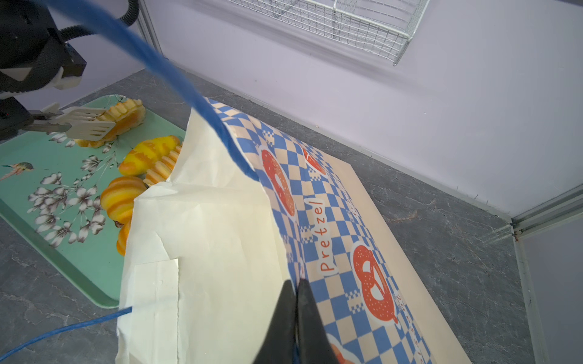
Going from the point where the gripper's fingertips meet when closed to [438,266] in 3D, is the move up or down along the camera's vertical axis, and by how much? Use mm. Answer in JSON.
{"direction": "down", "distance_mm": 119}

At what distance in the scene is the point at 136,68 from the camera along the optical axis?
26.23 inches

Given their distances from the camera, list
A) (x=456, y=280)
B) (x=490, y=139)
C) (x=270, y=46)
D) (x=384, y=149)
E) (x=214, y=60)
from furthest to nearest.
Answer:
(x=214, y=60), (x=384, y=149), (x=270, y=46), (x=490, y=139), (x=456, y=280)

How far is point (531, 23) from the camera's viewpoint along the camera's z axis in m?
0.315

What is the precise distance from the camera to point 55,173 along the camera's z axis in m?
0.412

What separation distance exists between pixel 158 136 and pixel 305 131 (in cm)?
37.1

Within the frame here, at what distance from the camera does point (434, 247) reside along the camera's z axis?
428 millimetres

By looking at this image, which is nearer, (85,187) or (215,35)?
(85,187)

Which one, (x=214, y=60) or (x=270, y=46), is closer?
(x=270, y=46)

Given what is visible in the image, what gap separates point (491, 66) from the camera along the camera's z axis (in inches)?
14.43

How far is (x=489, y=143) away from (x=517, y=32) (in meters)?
0.201

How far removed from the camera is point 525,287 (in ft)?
1.347

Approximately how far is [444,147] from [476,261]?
0.791ft

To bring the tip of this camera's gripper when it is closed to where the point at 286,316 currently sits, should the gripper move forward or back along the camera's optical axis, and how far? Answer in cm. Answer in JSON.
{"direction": "back", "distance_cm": 2.4}

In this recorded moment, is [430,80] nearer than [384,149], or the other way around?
[430,80]

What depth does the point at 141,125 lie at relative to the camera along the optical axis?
51.3cm

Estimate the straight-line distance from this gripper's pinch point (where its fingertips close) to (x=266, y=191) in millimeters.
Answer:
45

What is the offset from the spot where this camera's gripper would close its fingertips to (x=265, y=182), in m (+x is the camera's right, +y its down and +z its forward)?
(-0.013, -0.047, 0.008)

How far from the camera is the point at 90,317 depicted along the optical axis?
29.8 cm

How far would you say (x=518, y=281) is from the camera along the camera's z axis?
0.412m

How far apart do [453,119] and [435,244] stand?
25.7 cm

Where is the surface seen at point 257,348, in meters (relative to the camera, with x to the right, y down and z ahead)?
(-0.040, 0.174, 0.219)

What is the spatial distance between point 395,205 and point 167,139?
0.539m

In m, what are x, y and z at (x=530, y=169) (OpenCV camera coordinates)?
(0.510, -0.011, 0.441)

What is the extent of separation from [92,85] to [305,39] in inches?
24.27

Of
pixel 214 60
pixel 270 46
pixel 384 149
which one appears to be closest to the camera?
pixel 270 46

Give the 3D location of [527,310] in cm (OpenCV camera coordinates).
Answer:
(43.6, 23.7, 38.3)
